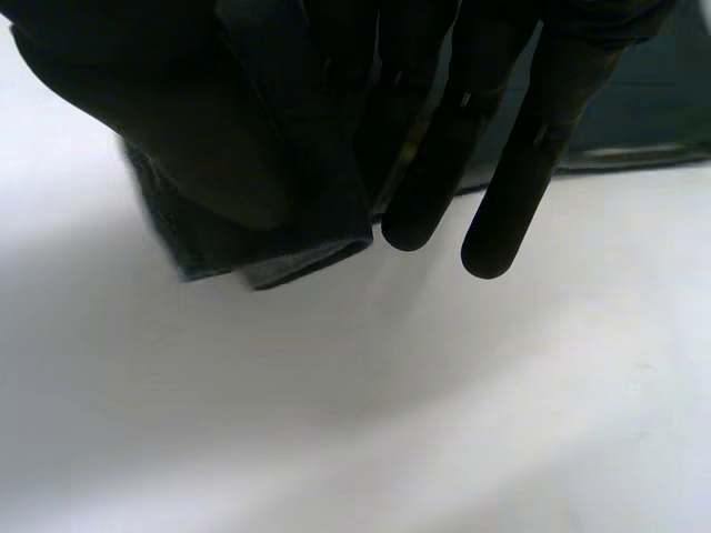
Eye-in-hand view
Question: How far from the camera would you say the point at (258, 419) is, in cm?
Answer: 17.0 centimeters

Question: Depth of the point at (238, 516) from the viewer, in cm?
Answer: 16.3 centimeters

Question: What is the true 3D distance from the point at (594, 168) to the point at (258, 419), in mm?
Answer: 214 millimeters

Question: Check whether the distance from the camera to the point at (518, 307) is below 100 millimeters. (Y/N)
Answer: N

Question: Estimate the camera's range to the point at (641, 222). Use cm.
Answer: 23.8 centimeters

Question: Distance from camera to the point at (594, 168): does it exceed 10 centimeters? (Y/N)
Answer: Y

